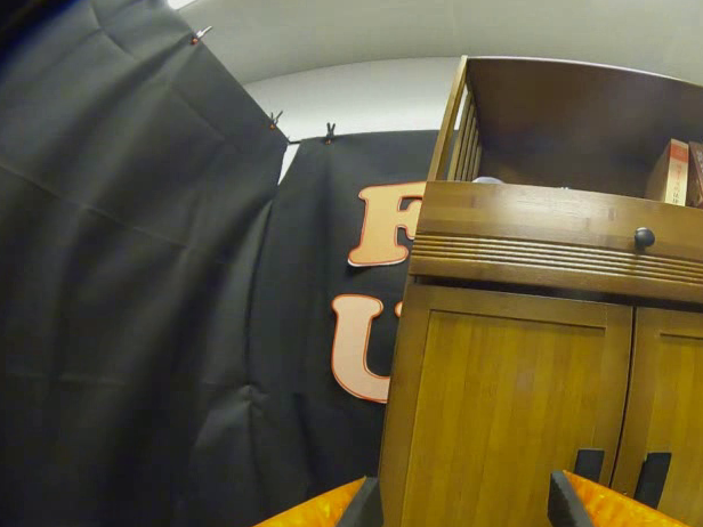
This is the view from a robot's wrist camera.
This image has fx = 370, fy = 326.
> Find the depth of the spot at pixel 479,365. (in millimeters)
404 mm
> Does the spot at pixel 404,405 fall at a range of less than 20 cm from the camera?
no
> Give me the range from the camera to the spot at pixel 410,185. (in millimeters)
1182 mm
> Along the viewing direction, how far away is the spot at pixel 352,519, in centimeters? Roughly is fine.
10 cm
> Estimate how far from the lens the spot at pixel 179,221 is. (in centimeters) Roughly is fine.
97 cm
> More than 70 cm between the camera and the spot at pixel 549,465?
no
